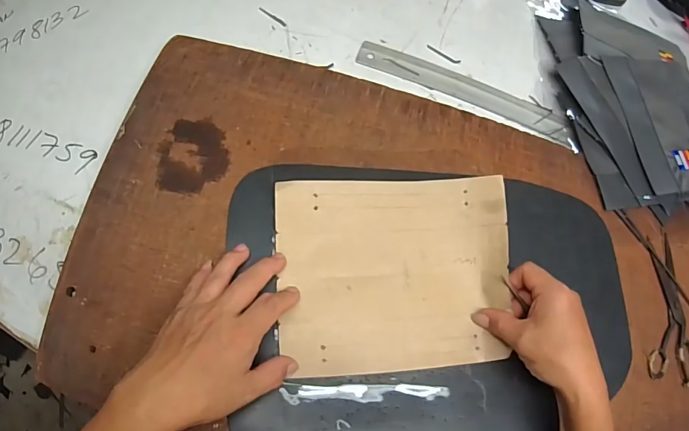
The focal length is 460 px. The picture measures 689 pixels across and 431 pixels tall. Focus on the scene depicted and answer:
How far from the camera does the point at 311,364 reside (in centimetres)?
37.7

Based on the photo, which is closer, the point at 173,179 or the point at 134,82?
the point at 173,179

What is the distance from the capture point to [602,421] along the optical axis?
1.019 feet

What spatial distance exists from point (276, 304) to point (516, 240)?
0.258 metres

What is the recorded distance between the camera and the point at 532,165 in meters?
0.484

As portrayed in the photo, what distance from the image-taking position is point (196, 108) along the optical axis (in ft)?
1.467

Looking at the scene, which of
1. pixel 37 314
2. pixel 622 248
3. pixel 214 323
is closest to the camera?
pixel 214 323

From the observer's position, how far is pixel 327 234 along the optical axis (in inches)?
16.17

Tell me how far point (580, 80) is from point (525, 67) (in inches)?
3.05

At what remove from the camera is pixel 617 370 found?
16.16 inches

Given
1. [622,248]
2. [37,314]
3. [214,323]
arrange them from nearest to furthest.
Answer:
[214,323]
[37,314]
[622,248]

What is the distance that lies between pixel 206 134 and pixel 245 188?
73mm

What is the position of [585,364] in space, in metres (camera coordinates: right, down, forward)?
(0.198, 0.123, 0.326)

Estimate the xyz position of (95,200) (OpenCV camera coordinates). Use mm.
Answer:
(-238, -16, 393)

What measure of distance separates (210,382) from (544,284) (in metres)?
0.279

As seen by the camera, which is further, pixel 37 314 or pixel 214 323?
pixel 37 314

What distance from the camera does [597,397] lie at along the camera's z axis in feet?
1.041

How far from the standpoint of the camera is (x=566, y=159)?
19.53 inches

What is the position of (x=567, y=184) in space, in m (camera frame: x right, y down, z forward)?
(0.255, -0.036, 0.482)

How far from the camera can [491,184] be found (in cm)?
41.7

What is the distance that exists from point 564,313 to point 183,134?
390 mm

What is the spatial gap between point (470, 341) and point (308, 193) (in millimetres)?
202

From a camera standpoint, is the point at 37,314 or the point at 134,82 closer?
the point at 37,314
